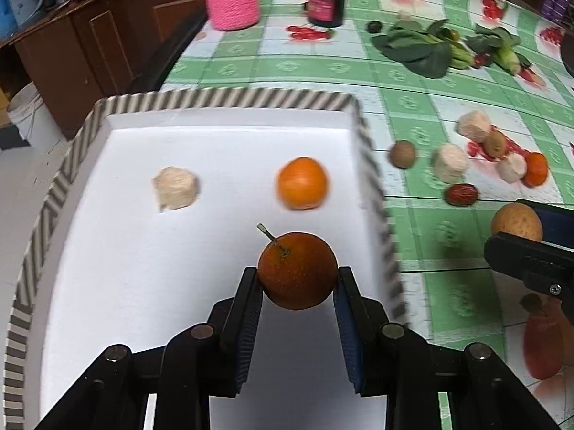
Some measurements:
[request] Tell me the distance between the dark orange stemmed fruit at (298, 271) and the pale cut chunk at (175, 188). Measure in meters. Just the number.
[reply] 0.118
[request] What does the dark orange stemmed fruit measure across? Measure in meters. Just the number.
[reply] 0.030
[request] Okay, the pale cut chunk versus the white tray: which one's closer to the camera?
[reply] pale cut chunk
